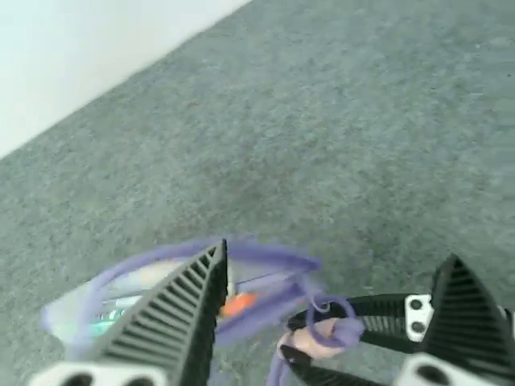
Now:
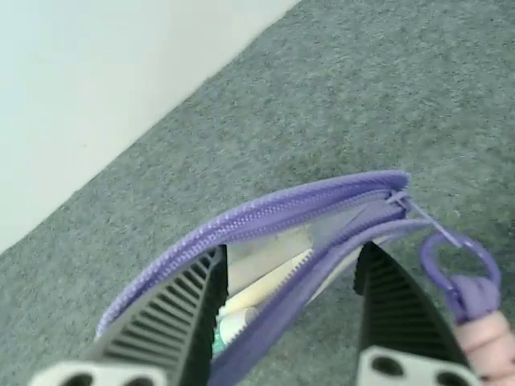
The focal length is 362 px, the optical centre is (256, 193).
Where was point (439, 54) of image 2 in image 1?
[336, 87]
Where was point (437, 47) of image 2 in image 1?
[334, 81]
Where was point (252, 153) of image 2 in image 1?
[171, 150]
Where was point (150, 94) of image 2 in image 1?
[75, 81]
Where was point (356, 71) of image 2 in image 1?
[269, 91]
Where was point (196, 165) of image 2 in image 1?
[118, 156]
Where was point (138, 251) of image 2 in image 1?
[51, 233]
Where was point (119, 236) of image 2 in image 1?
[32, 217]
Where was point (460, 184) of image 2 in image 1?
[336, 197]
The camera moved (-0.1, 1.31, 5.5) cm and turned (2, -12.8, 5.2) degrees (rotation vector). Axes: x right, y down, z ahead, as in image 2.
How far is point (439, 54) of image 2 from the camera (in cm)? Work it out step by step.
Match in image 1: (336, 87)
Lens distortion: small
Without the rotation = (336, 87) rotated by (-2, 12.8, -5.2) degrees = (415, 82)
Shift in y = 82 - 54 = 28 px
Pixels from centre = 82 - 193 = -111 px
Depth = (focal length * move down - pixels from centre * move ahead) / shift = (362 * 1.31 - (-111) * 5.5) / 28 = (474.22 - (-610.5)) / 28 = 1084.72 / 28 = 38.7 cm
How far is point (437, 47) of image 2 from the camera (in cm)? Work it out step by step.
Match in image 1: (334, 81)
Lens distortion: small
Without the rotation = (334, 81) rotated by (-2, 12.8, -5.2) degrees = (412, 76)
Shift in y = 76 - 47 = 29 px
Pixels from centre = 76 - 193 = -117 px
Depth = (focal length * move down - pixels from centre * move ahead) / shift = (362 * 1.31 - (-117) * 5.5) / 29 = (474.22 - (-643.5)) / 29 = 1117.72 / 29 = 38.5 cm
